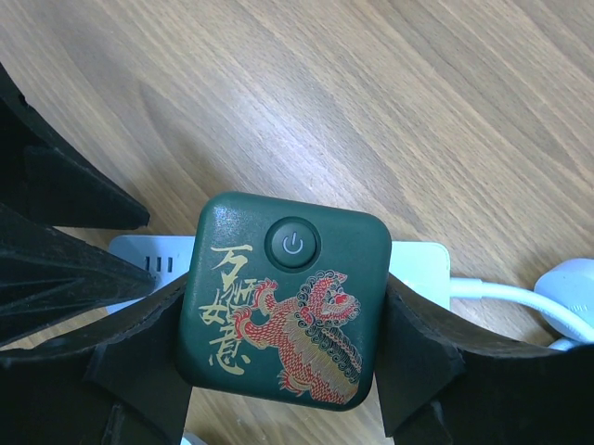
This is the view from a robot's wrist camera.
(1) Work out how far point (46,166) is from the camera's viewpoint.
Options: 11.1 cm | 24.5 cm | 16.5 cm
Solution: 16.5 cm
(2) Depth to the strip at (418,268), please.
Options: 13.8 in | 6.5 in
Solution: 6.5 in
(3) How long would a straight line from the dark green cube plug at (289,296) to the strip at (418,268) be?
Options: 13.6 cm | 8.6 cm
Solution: 8.6 cm
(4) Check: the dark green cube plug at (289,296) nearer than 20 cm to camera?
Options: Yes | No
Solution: Yes
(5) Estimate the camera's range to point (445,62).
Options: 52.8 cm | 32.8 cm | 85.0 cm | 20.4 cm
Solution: 20.4 cm
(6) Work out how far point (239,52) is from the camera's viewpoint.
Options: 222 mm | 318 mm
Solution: 222 mm
